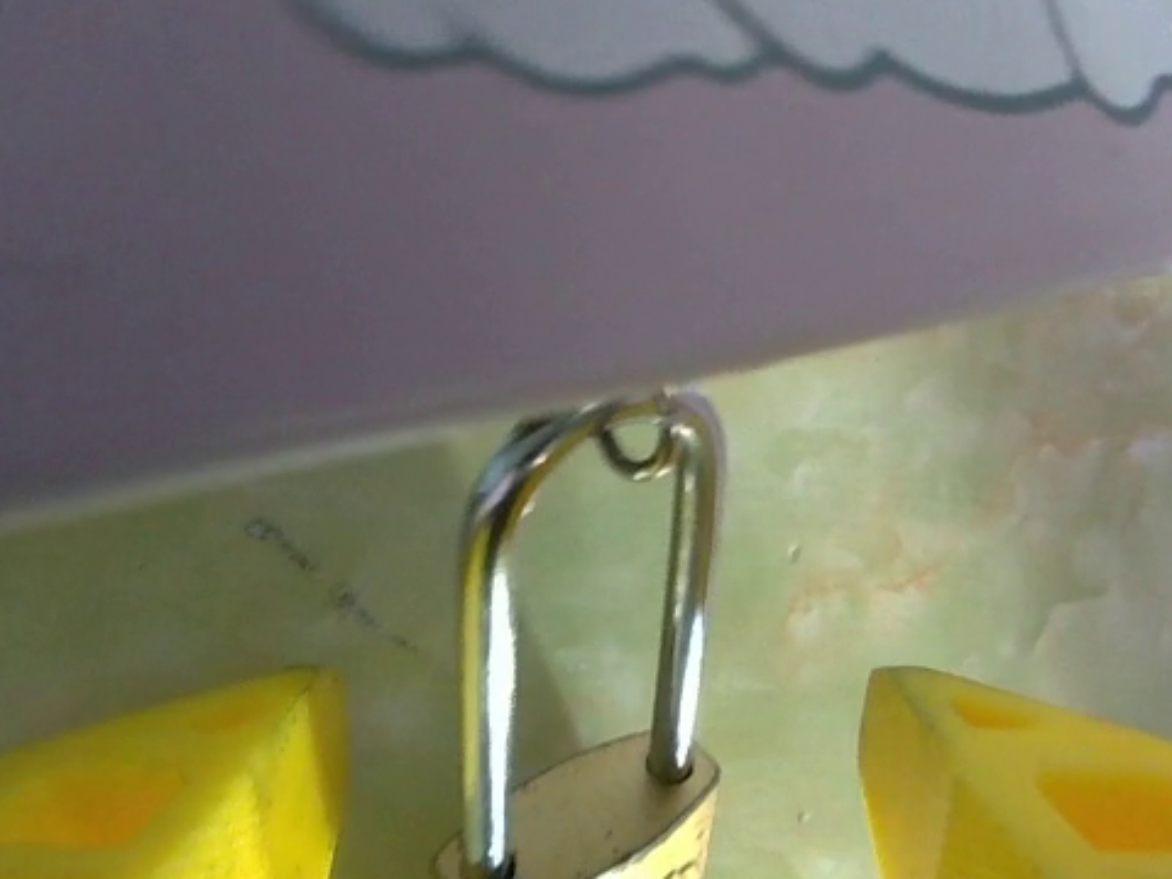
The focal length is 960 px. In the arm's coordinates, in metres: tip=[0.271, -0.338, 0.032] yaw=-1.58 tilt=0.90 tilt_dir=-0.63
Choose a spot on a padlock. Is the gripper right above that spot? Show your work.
Padlock: pixel (588, 855)
Going straight down, the gripper lands at: (511, 637)
Offset right in the image ≈ -0.001 m
Offset up in the image ≈ -0.018 m
Image right, in the arm's axes = (cos(yaw), sin(yaw)) = (cos(-1.58), sin(-1.58)) = (-0.009, -1.000)
Image up, in the arm's axes = (-sin(yaw), cos(yaw)) = (1.000, -0.009)
Move = offset right × image right + offset up × image up = -0.001 × (-0.009, -1.000) + (-0.018) × (1.000, -0.009) = (-0.018, 0.001) m
New position = tip + move = (0.271, -0.338) + (-0.018, 0.001) = (0.253, -0.337) m
Length of the move = √((-0.018)² + 0.001²) = 0.018 m
Lined up (within 0.02 m)? 0.018 < 0.02, so yes
